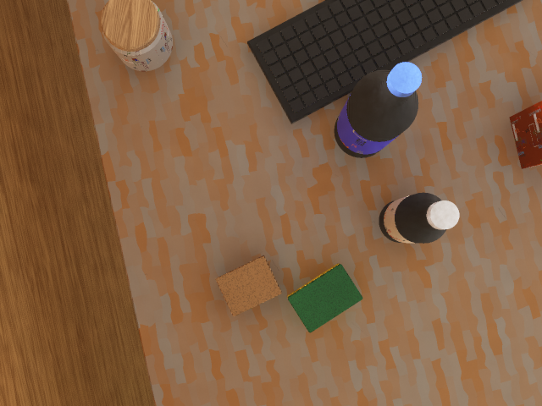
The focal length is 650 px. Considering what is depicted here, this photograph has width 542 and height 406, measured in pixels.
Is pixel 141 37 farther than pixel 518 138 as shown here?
No

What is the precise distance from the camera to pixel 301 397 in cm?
88.9

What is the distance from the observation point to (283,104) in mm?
898

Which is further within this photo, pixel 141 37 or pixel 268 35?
pixel 268 35

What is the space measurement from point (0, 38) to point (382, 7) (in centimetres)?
63.4

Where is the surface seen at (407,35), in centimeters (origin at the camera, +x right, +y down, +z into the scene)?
(19.0, -23.2, 90.1)

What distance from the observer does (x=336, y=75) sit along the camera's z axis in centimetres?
90.0

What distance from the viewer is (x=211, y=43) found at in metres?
0.917

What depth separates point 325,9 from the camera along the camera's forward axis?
2.960ft

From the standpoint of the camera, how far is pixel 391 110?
67.6 cm

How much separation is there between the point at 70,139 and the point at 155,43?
61.5 centimetres

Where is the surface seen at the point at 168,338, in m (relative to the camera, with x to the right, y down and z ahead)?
(-0.141, 0.187, 0.894)

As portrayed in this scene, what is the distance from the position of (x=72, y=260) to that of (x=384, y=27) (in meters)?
0.696

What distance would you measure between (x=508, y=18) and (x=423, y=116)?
0.186 metres

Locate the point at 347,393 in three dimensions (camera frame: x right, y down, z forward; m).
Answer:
(0.105, 0.261, 0.890)

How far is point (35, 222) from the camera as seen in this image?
3.445ft

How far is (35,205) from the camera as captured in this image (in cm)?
107.3

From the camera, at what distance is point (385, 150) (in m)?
0.908

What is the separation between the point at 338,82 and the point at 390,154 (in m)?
0.124

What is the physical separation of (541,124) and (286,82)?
13.19 inches

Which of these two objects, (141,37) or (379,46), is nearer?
(141,37)
